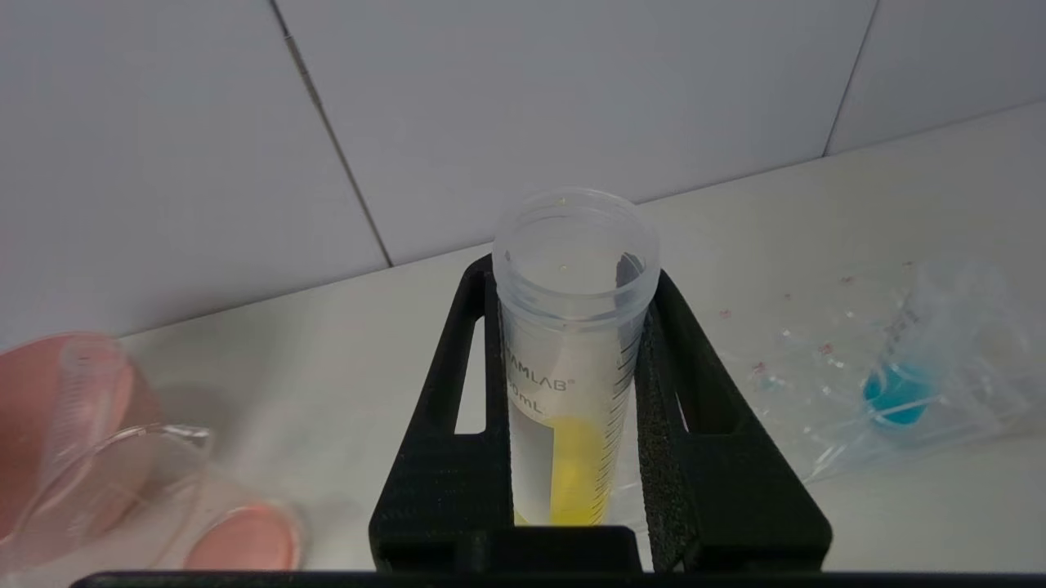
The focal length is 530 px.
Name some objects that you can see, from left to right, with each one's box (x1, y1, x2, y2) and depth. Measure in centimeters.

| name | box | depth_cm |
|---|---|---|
| clear plastic beaker | [6, 425, 300, 588] | 34.9 |
| clear plastic bag | [698, 256, 1046, 482] | 33.3 |
| clear plastic beaker | [864, 255, 1006, 428] | 23.3 |

